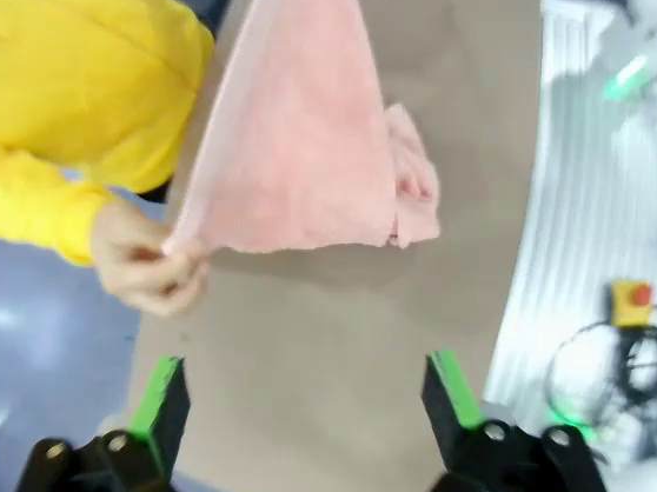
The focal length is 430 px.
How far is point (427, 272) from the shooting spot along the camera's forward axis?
62.7 centimetres

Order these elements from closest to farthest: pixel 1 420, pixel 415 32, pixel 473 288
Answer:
pixel 473 288, pixel 415 32, pixel 1 420

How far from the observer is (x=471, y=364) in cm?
60.0

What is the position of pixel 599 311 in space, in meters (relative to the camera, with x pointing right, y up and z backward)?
(0.510, -0.122, -0.682)

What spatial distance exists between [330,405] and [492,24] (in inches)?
27.43

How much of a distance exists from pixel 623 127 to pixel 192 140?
849 millimetres

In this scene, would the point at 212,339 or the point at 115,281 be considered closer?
the point at 115,281

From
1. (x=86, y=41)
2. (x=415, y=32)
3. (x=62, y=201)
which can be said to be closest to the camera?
(x=62, y=201)

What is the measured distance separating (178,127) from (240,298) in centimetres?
33.3

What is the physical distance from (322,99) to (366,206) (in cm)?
14.2

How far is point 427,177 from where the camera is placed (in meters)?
0.585

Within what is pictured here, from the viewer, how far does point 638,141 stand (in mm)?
685

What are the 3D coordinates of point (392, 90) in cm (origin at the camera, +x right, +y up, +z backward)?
(10.7, 25.5, -66.5)

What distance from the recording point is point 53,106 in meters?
0.476

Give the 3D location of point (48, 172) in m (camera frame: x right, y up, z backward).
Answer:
(-0.328, 0.087, -0.422)

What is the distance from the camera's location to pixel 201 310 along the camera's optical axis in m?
0.703

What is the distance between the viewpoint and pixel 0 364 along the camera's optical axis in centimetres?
193.0

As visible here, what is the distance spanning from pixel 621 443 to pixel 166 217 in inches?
37.44

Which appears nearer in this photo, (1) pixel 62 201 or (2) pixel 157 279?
(2) pixel 157 279

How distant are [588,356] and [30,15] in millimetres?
1037

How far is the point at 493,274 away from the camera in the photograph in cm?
60.4

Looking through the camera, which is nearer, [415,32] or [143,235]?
[143,235]

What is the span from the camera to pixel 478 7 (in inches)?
25.36
